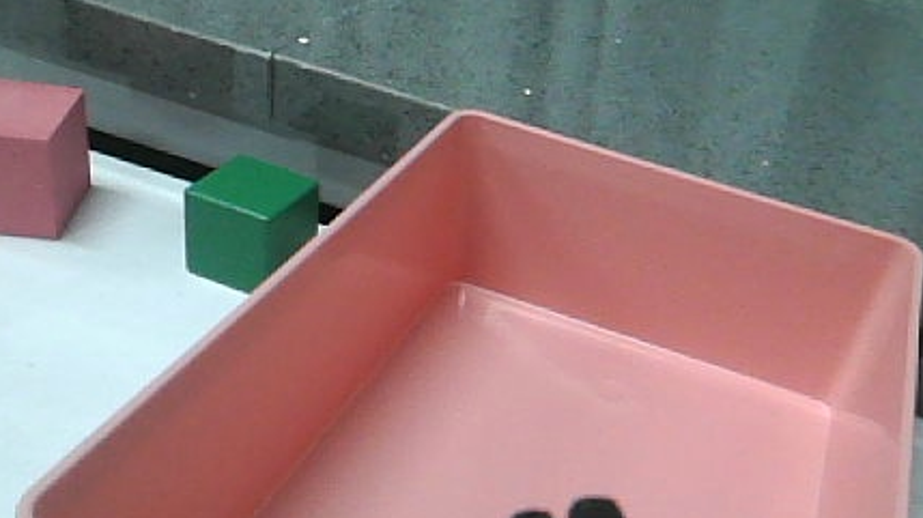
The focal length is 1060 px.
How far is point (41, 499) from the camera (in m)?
0.29
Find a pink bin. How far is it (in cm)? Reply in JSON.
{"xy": [523, 411], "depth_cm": 50.0}
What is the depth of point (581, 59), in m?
0.64
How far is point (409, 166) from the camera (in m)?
0.48
